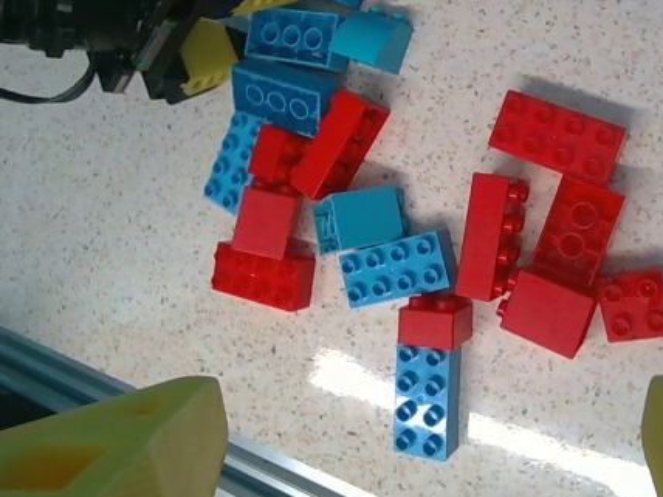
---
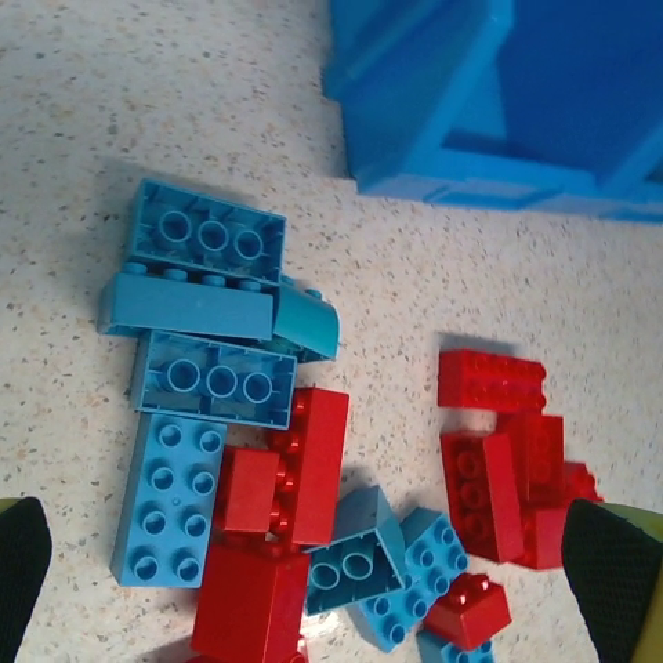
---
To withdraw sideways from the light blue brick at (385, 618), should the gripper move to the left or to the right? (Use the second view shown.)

Left

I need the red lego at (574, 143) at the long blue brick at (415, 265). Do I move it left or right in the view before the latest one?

Left

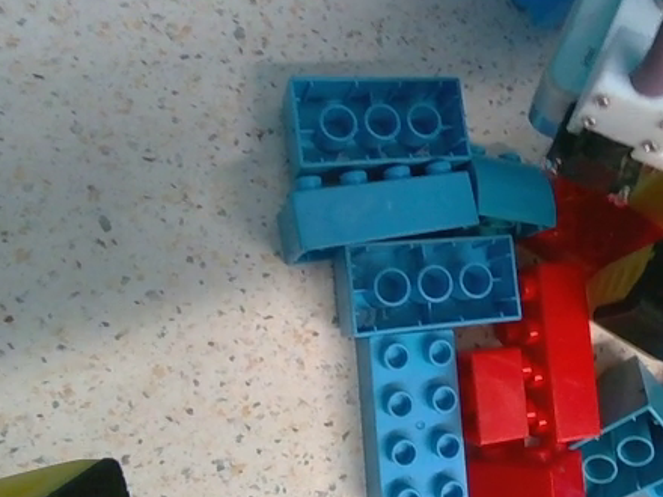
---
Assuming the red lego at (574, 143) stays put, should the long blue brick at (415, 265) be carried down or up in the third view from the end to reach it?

Up

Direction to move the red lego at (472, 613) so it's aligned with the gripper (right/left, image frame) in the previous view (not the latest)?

Left

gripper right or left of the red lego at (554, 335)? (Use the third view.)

Left

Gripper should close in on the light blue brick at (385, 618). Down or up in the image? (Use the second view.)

Down

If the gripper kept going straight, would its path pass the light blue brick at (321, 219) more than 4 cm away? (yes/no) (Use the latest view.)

No

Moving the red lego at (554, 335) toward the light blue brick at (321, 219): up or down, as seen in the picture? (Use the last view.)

Up

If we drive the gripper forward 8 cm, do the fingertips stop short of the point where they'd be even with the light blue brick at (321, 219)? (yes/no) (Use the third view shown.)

Yes

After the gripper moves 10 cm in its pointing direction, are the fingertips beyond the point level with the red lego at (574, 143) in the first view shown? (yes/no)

No

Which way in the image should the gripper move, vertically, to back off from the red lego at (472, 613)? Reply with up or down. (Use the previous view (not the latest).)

Up

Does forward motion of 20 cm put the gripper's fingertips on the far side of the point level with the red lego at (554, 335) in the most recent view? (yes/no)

Yes

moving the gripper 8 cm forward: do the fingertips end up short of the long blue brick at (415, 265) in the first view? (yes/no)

Yes

